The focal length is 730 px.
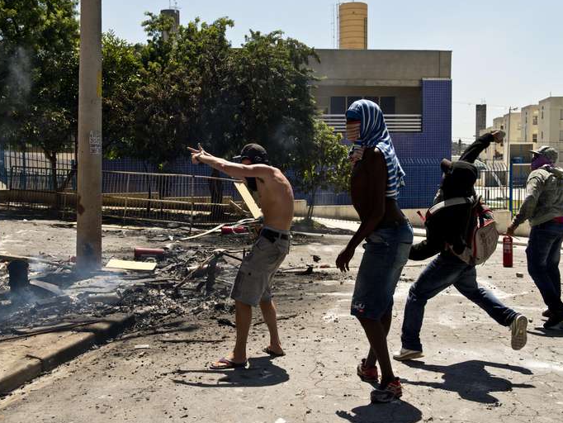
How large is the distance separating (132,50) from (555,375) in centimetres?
2219

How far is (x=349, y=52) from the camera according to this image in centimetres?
3078

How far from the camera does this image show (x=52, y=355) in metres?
5.74

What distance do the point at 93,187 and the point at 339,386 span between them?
555 centimetres

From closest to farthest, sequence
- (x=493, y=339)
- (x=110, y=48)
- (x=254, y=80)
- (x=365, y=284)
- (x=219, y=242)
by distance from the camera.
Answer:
(x=365, y=284), (x=493, y=339), (x=219, y=242), (x=254, y=80), (x=110, y=48)

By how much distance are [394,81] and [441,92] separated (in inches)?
79.9

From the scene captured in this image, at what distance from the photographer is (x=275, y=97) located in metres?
19.3

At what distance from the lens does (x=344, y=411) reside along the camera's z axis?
14.9ft

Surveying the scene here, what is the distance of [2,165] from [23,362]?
58.5ft

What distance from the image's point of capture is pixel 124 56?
77.1ft

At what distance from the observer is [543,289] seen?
698 cm

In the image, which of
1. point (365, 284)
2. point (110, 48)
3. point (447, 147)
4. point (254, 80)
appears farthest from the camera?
point (447, 147)

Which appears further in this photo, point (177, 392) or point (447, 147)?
point (447, 147)

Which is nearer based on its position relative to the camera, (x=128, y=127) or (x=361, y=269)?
(x=361, y=269)

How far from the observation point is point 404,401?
4.71 meters

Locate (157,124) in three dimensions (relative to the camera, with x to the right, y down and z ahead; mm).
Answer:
(-3364, -2359, 19664)

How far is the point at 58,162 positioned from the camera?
2160 centimetres

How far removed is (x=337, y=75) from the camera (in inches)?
1216

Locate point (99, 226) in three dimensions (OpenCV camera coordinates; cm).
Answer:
(-240, 20, 958)

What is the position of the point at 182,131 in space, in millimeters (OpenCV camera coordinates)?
(-2669, -2156, 19648)

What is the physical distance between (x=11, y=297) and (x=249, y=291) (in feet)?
11.8

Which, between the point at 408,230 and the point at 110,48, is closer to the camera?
the point at 408,230

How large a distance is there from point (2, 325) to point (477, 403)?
4.41 m
